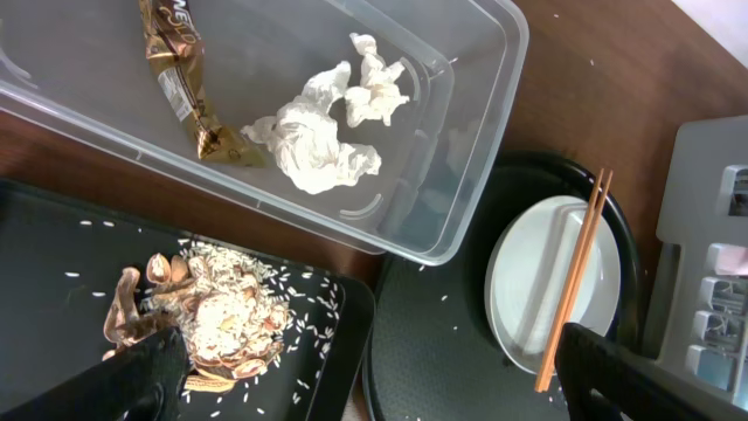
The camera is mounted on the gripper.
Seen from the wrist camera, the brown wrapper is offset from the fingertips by 5 in left.
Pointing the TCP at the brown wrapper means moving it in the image up.
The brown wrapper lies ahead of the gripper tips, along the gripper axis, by 7 in.
